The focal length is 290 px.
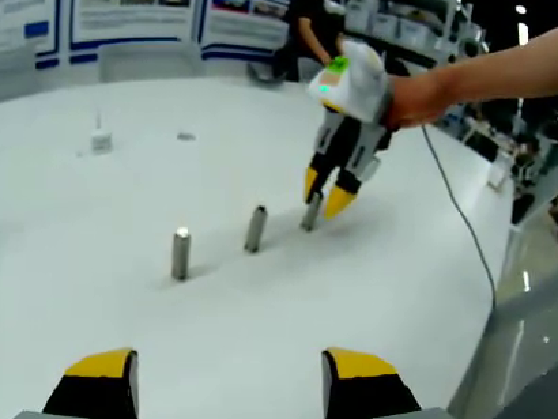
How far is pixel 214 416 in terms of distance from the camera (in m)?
0.169

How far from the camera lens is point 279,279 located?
0.302 meters

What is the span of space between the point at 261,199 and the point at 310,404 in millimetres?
286

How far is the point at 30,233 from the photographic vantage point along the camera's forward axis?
244 millimetres

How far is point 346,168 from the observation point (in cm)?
32.6

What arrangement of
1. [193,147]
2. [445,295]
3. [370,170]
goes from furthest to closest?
[193,147], [445,295], [370,170]

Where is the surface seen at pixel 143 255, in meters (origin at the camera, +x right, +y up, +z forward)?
(-0.141, -0.048, 0.277)

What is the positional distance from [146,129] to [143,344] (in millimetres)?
464

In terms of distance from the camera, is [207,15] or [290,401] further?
[207,15]

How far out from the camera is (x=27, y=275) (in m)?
0.203

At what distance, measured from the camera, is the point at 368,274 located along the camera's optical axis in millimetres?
343

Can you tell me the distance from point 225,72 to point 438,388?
260.5 cm

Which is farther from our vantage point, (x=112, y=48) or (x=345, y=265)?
(x=112, y=48)

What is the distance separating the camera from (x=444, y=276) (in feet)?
1.239

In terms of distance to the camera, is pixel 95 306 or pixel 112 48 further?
pixel 112 48

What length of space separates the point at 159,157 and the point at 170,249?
0.222 meters

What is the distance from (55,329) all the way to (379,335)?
1.019ft

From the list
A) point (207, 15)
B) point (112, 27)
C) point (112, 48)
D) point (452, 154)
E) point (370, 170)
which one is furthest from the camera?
point (207, 15)

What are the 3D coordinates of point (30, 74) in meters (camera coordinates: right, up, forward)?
(-1.418, 0.846, 1.096)

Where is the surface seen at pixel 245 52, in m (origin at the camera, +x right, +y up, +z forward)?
(-0.246, 1.419, 2.326)

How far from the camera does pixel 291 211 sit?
1.348ft

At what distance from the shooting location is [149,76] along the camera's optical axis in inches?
37.13

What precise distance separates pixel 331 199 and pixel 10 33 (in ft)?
7.042
